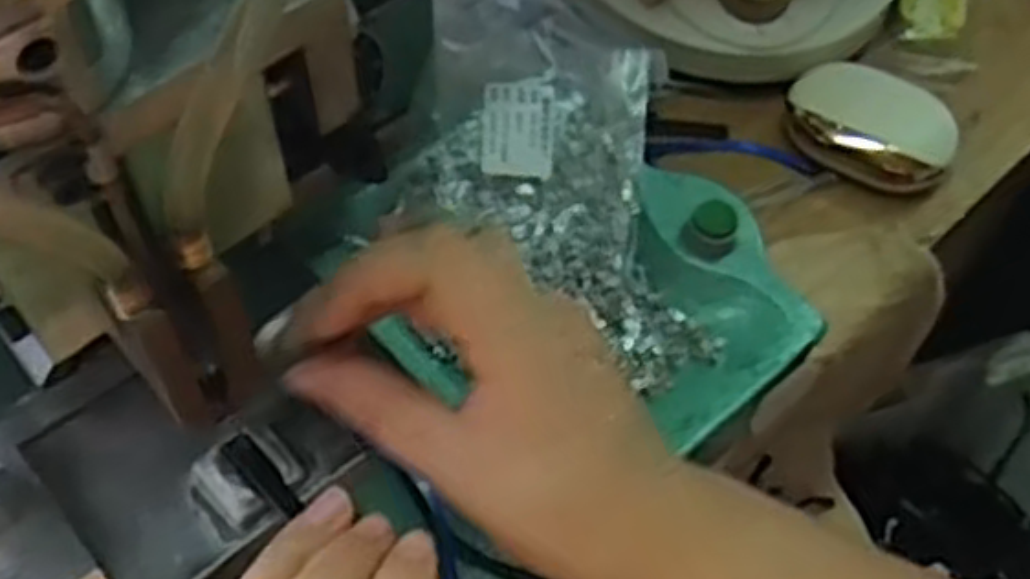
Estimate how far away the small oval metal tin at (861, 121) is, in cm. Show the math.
Edge pixels: (788, 89), (954, 161)
Real span ≈ 9.6 cm
Span in pixels = √((954 - 788)² + (161 - 89)²) = 181 px
Focal length ≈ 1190 px
Distance = focal length · real span / span in pixels = 1190 · 9.6 / 181 = 63.1 cm
